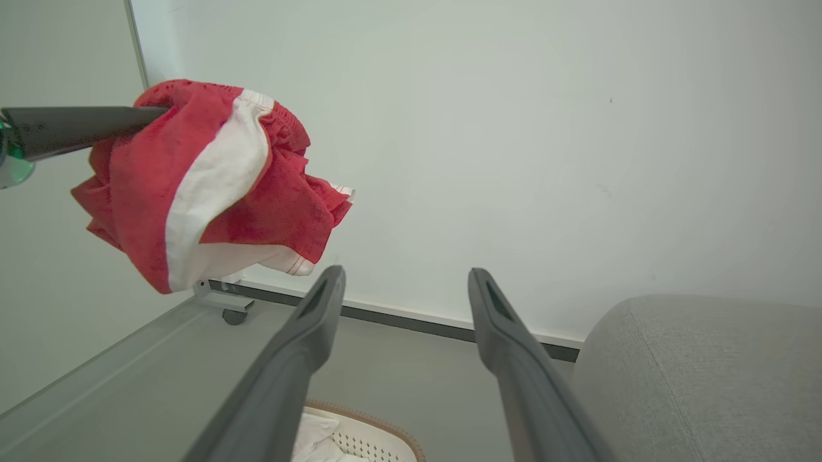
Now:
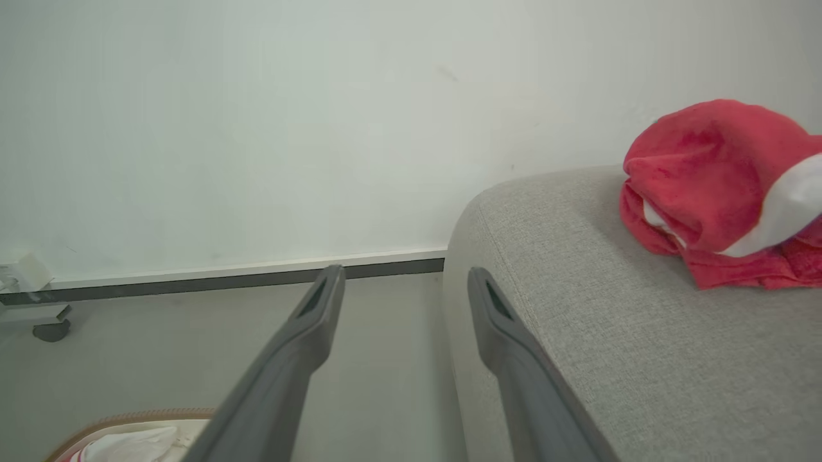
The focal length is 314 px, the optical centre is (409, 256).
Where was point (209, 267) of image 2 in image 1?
[357, 299]
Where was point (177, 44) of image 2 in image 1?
[399, 140]
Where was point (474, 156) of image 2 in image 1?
[616, 260]
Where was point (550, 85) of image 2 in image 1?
[705, 212]
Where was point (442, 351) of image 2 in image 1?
hidden
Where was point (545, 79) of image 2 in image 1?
[701, 206]
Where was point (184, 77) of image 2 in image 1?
[396, 162]
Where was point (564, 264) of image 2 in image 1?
[717, 381]
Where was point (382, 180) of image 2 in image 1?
[524, 263]
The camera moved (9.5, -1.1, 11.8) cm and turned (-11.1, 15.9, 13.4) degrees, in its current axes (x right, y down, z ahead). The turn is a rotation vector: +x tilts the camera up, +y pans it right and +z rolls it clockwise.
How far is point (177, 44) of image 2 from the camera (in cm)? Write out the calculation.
Same point in image 1: (399, 140)
Lens distortion: too large to triangulate
Depth by eye ≈ 48.5 cm
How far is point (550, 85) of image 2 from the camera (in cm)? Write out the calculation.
Same point in image 1: (705, 212)
Lens distortion: too large to triangulate
Depth by eye ≈ 53.6 cm
